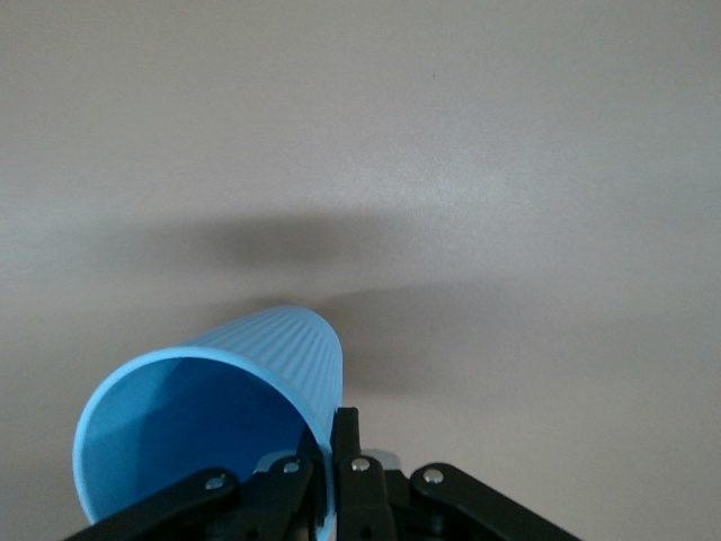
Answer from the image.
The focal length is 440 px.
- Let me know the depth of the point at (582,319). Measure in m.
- 0.257 m
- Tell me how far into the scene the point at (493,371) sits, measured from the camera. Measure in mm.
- 260 mm
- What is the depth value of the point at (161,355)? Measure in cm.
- 12.8 cm
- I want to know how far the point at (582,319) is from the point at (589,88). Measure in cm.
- 13.1 cm
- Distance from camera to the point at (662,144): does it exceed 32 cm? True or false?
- false
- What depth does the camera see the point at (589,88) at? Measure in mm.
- 241 mm
